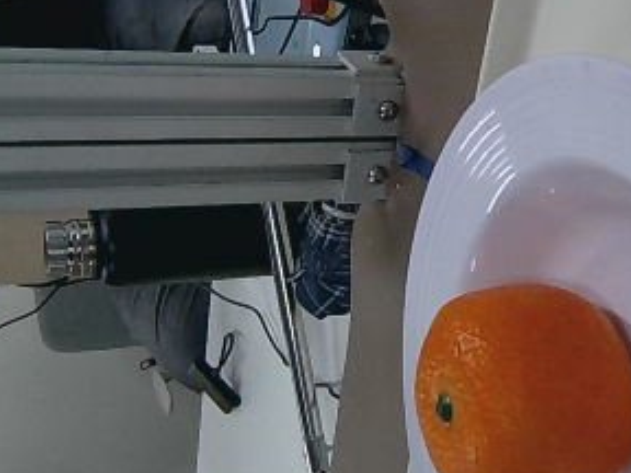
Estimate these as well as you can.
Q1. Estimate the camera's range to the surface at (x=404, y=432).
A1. Depth: 47.8 centimeters.

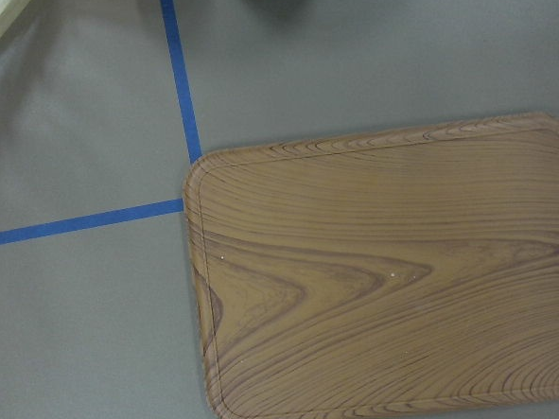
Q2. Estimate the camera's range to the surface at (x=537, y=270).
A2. Depth: 31.9 centimeters.

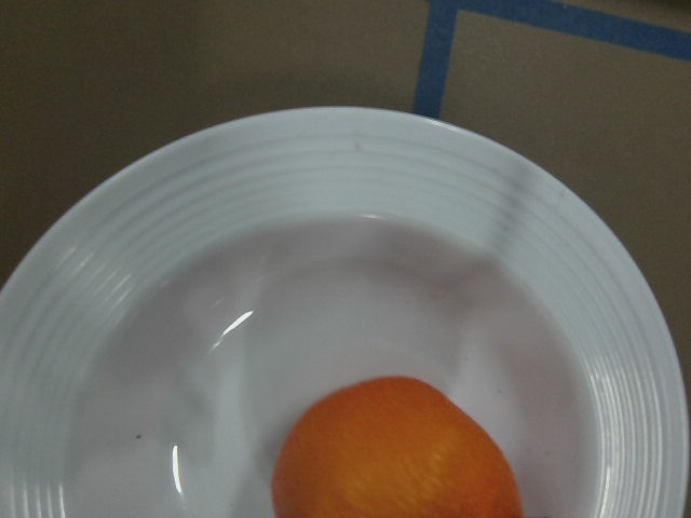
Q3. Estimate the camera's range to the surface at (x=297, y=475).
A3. Depth: 13.9 centimeters.

